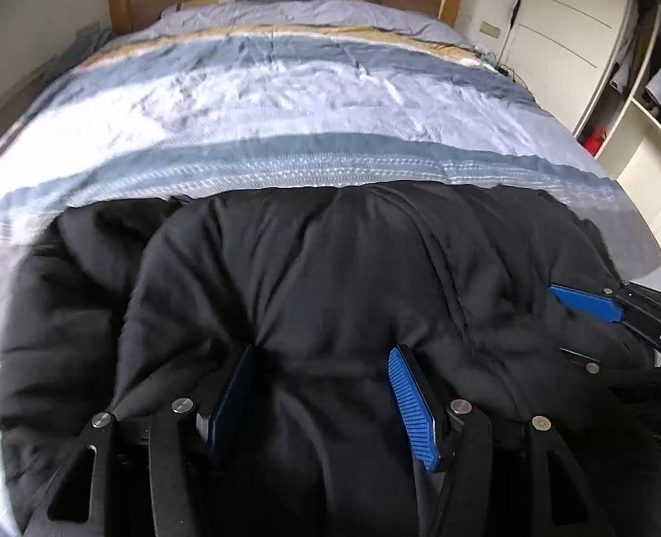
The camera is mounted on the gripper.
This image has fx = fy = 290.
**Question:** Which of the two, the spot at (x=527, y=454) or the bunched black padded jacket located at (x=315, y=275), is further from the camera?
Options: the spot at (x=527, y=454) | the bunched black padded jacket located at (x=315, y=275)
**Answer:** the bunched black padded jacket located at (x=315, y=275)

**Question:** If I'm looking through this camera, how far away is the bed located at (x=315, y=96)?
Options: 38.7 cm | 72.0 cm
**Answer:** 38.7 cm

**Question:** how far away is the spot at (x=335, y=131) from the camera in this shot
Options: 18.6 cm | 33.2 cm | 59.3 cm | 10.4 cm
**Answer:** 33.2 cm

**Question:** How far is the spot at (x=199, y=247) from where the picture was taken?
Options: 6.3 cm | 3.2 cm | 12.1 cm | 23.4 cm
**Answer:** 12.1 cm

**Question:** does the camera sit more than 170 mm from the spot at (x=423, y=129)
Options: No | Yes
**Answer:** Yes

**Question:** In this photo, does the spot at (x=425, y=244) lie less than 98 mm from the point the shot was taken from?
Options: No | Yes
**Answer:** No

